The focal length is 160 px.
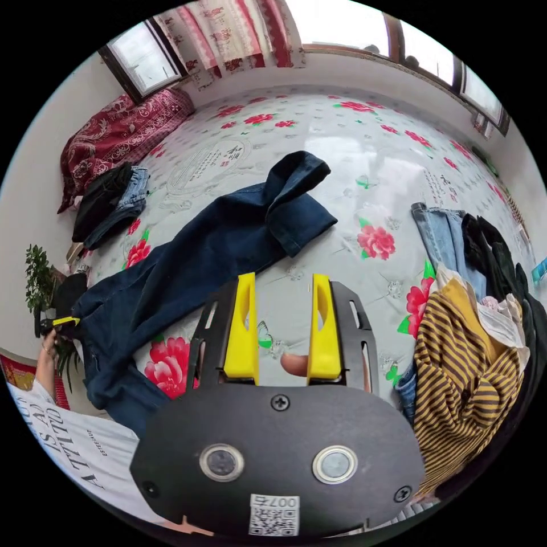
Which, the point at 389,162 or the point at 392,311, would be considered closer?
the point at 392,311

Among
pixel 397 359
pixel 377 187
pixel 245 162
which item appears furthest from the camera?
pixel 245 162

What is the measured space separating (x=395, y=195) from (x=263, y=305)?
41.3 centimetres

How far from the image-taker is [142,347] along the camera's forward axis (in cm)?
29.8

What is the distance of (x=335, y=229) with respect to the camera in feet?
0.979

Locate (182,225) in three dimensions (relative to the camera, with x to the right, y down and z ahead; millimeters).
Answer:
(-254, -146, 384)

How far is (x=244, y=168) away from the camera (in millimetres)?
407

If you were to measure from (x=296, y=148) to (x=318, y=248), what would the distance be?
14.48 inches

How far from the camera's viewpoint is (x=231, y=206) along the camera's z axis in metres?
0.304

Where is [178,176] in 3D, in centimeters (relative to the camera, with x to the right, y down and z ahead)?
(-37.7, -40.0, 48.3)

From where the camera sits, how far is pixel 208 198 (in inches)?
15.58

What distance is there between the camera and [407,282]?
24.3 cm

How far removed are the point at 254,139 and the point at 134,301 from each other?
0.674 metres

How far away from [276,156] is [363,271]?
415mm

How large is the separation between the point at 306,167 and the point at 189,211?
0.348 metres

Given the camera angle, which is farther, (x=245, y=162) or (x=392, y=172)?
(x=245, y=162)

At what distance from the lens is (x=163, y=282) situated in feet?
0.952

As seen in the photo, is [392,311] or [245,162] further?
[245,162]

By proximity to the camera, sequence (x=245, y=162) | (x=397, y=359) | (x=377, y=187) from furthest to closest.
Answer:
(x=245, y=162), (x=377, y=187), (x=397, y=359)

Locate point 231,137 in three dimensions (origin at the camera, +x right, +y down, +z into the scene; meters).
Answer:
(-0.183, -0.596, 0.505)

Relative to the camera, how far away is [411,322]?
0.222m

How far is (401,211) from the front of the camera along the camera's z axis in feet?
0.933

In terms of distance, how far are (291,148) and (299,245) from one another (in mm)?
382
